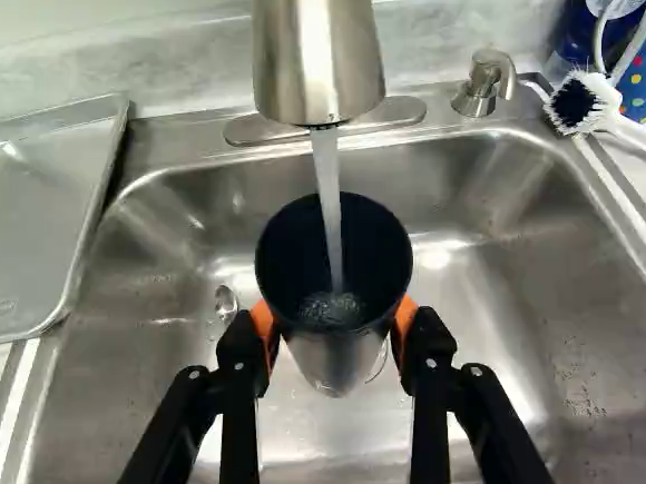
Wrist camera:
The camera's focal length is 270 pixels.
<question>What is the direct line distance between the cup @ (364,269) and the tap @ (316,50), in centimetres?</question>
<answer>They're about 12.8 centimetres apart.</answer>
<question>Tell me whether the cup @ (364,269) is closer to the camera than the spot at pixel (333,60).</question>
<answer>No.</answer>
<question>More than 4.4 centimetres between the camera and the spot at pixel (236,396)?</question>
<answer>Yes.</answer>
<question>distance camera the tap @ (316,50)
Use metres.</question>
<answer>The depth is 0.091 metres.</answer>
